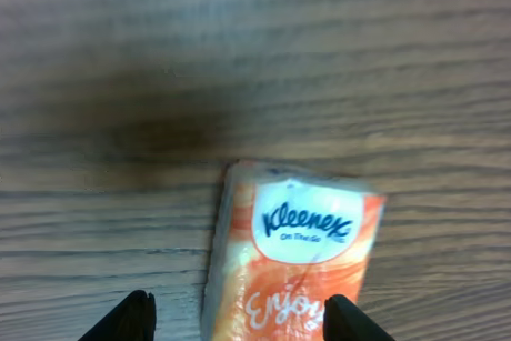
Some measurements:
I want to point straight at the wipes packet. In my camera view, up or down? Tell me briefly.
Up.
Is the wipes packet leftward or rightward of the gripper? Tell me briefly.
Hmm, right.
